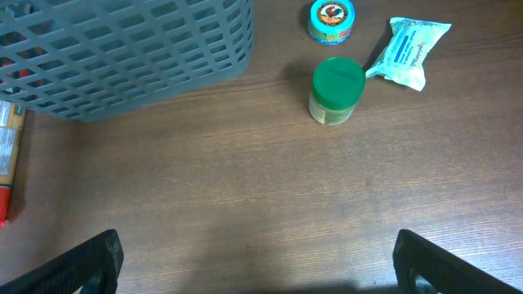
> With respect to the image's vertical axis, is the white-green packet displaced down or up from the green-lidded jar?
up
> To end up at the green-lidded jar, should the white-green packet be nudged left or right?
left
